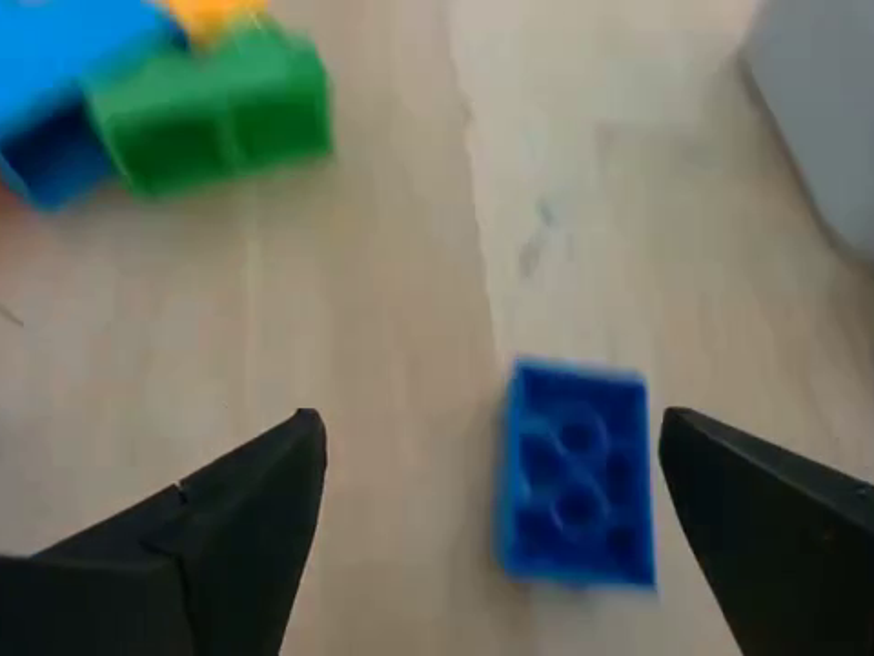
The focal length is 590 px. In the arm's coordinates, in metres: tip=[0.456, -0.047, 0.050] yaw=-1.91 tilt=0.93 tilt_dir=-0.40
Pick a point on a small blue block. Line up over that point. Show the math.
Small blue block: at (578, 474)
Going straight down, the gripper lands at: (461, 499)
Offset right in the image ≈ 0.022 m
Offset up in the image ≈ -0.001 m
Image right, in the arm's axes = (cos(yaw), sin(yaw)) = (cos(-1.91), sin(-1.91)) = (-0.333, -0.943)
Image up, in the arm's axes = (-sin(yaw), cos(yaw)) = (0.943, -0.333)
Move = offset right × image right + offset up × image up = 0.022 × (-0.333, -0.943) + (-0.001) × (0.943, -0.333) = (-0.008, -0.020) m
New position = tip + move = (0.456, -0.047) + (-0.008, -0.020) = (0.448, -0.067) m
Length of the move = √((-0.008)² + (-0.020)²) = 0.022 m
Already lined up (within 0.02 m)? 0.022 ≥ 0.02, so no
